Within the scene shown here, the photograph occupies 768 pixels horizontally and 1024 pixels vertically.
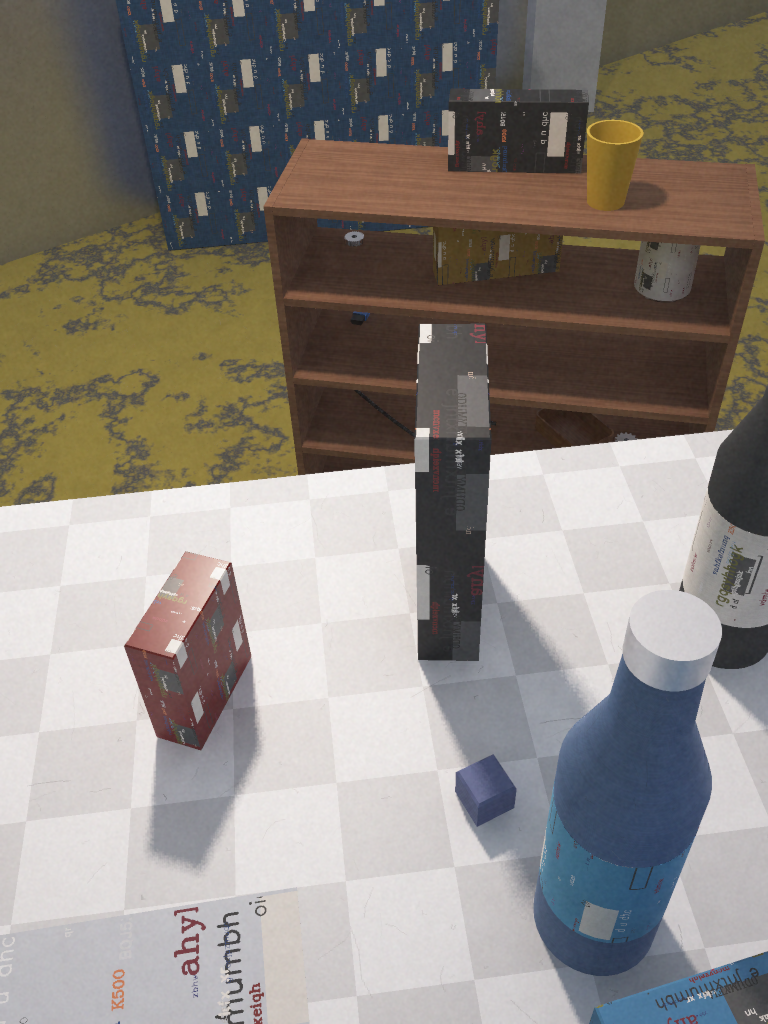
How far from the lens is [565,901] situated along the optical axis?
0.44m

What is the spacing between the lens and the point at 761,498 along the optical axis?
49.8cm

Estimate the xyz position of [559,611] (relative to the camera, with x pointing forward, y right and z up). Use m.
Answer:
(0.629, 0.111, -0.063)

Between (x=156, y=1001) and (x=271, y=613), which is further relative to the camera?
(x=271, y=613)

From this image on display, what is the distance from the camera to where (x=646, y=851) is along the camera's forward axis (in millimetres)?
382

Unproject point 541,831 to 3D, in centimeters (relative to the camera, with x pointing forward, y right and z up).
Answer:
(52.6, 8.3, -16.9)

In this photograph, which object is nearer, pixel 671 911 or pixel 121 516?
pixel 671 911

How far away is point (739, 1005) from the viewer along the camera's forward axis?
317 millimetres

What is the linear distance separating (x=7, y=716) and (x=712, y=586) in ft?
1.36

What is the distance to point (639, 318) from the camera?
4.204 ft

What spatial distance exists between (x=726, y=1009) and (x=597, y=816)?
80 millimetres

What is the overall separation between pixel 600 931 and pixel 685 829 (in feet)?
0.30

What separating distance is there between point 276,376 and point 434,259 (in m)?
0.82

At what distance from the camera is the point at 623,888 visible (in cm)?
40.5

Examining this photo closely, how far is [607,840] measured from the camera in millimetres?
383

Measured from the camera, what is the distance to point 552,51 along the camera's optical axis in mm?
2828

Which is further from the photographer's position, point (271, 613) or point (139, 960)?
point (271, 613)
